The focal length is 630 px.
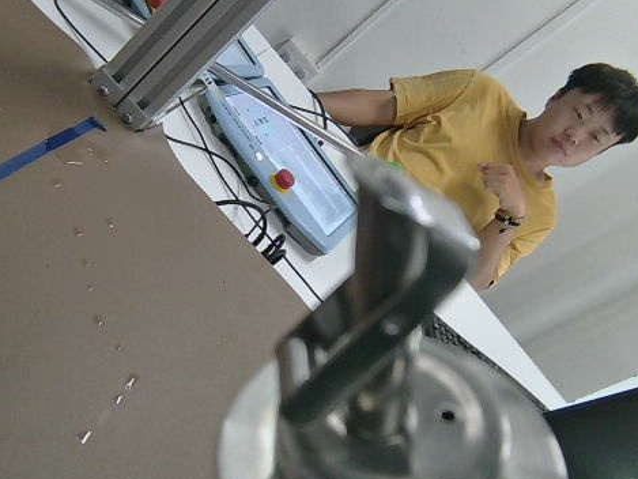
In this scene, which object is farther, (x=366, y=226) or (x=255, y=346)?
(x=255, y=346)

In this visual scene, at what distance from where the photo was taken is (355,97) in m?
1.606

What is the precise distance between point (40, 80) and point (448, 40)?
2040 millimetres

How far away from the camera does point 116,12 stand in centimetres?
83.9

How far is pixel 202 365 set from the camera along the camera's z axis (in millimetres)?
507

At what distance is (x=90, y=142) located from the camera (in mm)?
542

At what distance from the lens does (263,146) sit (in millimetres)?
944

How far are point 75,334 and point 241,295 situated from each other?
18.8 centimetres

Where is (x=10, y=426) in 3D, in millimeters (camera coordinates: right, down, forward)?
(-180, 109, 363)

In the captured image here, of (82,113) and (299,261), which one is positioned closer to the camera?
(82,113)

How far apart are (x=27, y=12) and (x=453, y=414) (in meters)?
0.553

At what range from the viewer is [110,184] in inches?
21.06

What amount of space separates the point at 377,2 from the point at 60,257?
2.115 metres

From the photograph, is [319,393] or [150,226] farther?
[150,226]

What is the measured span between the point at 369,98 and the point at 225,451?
149.9 centimetres

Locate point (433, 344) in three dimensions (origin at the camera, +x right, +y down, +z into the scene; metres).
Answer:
(0.038, 0.035, 0.210)

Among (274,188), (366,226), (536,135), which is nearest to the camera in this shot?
(366,226)

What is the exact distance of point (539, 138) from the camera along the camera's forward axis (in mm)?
1573

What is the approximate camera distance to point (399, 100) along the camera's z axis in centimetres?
164.6

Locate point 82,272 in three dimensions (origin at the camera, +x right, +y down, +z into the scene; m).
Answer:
(-0.175, 0.025, 0.462)

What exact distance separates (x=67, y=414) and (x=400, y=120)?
4.523 feet

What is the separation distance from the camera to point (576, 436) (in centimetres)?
80.5

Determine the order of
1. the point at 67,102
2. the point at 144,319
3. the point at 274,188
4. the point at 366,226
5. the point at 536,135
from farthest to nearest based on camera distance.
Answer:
the point at 536,135
the point at 274,188
the point at 67,102
the point at 144,319
the point at 366,226
